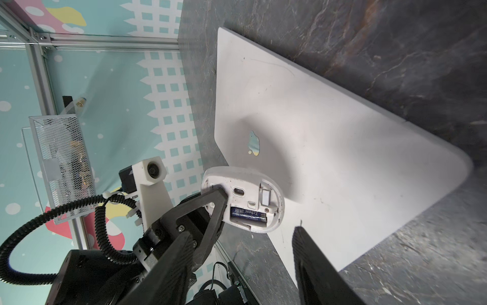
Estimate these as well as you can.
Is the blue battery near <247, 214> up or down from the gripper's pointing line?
Move the gripper down.
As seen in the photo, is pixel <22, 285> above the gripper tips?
No.
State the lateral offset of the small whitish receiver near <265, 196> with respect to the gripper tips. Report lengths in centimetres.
Something like 2.4 centimetres to the right.
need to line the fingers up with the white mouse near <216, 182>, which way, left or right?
From what I can see, left.
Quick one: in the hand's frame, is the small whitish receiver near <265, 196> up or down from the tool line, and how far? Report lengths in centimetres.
It's 2.5 centimetres down.
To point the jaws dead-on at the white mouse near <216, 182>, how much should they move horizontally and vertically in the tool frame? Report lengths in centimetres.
It's 2.7 centimetres to the left and 2.9 centimetres down.
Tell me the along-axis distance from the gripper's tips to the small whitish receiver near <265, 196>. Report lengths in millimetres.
66 millimetres in the pointing direction.
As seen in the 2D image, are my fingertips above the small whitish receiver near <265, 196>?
No.
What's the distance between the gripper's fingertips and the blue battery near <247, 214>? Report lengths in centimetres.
Distance is 8.7 centimetres.
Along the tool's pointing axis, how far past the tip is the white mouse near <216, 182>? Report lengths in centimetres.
Something like 9.1 centimetres.
